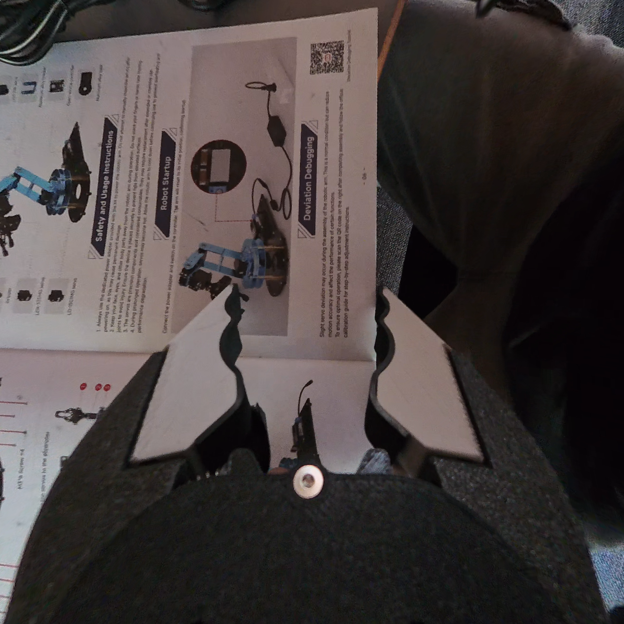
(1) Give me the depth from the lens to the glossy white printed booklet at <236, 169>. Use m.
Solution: 0.159 m
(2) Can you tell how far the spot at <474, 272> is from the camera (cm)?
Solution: 26.4 cm
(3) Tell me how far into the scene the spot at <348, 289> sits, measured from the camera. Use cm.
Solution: 14.6 cm
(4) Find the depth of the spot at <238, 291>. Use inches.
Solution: 5.4 in
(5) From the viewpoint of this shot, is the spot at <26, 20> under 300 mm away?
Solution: yes
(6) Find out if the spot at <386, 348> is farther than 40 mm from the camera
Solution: yes
